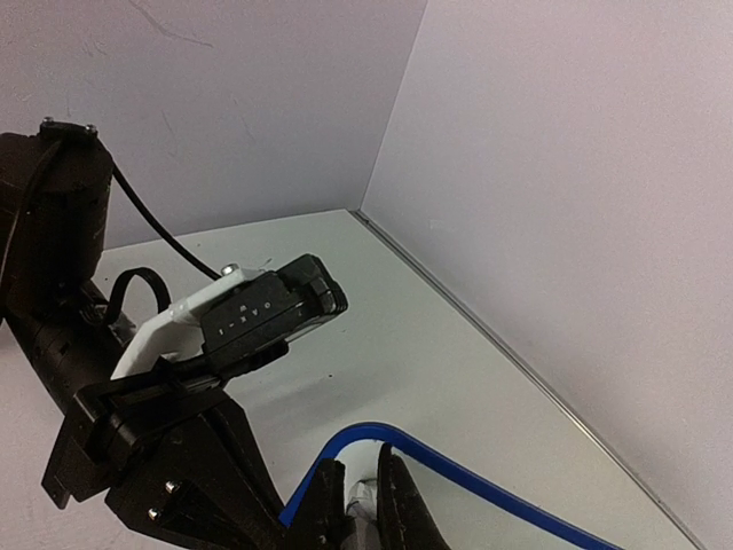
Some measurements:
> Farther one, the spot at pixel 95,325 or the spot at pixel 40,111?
The spot at pixel 40,111.
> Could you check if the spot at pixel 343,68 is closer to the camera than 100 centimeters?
Yes.
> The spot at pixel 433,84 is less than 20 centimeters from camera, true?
No.
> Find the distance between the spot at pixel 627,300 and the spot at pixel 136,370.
48.7 centimeters.
